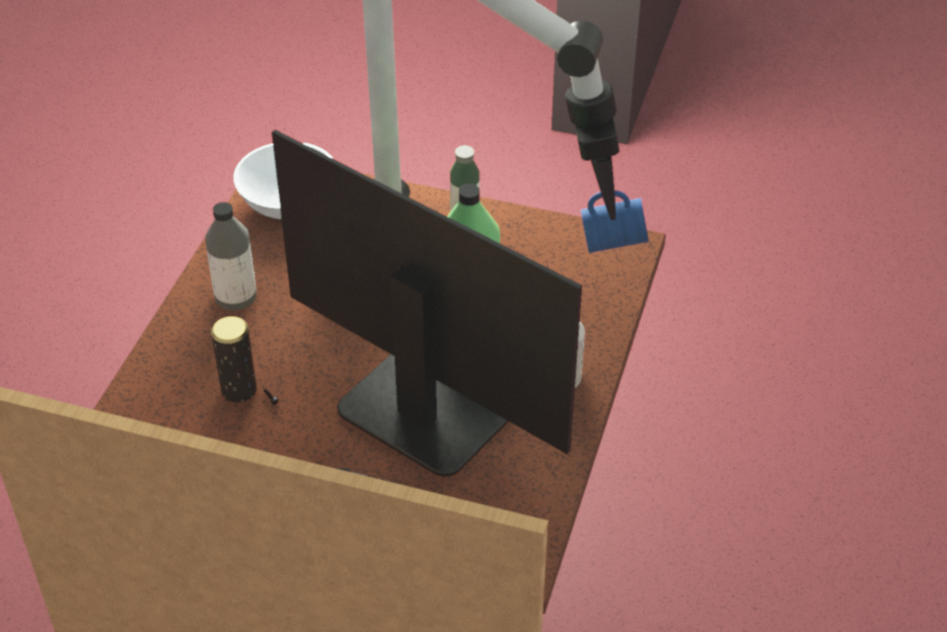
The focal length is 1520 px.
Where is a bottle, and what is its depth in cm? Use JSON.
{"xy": [230, 260], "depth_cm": 231.4}
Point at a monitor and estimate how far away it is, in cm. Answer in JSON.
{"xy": [428, 314], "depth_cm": 205.2}
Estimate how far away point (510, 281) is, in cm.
192.2
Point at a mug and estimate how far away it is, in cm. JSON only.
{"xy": [616, 229], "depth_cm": 229.3}
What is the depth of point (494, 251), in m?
1.91
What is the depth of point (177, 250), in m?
3.45
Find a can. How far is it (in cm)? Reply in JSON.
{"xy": [234, 359], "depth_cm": 218.1}
